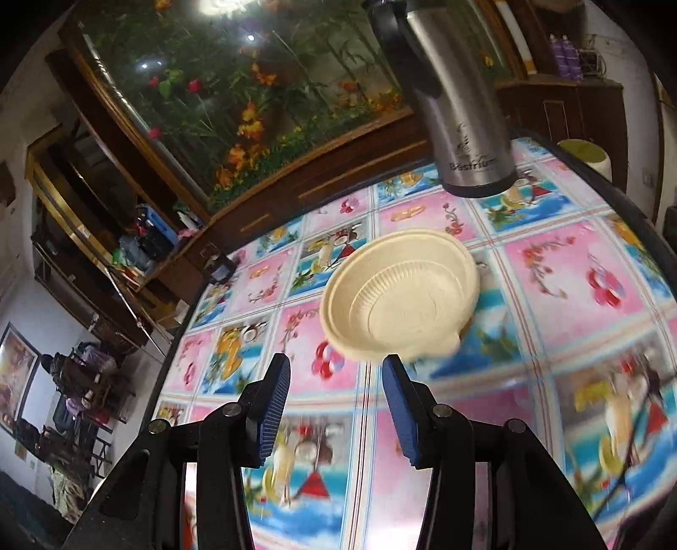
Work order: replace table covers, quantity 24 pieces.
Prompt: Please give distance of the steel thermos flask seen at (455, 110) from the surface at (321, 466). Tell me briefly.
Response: They're about 15.7 inches apart.

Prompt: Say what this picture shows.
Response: A black two-fingered gripper reaches over a table with a colourful patterned cover, where a cream bowl and a tall metal flask stand in front of a wood-framed glass panel with flowers and greenery.

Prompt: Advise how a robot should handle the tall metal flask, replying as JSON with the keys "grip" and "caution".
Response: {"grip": "hold it by the black handle and keep it upright", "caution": "it may hold hot liquid, so avoid tipping it"}

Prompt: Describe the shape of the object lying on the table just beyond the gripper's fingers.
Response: It is round and shallow, with a wide rim and a small tab sticking out at the edge.

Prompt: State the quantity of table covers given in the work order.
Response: The work order gives a quantity of 24 pieces.

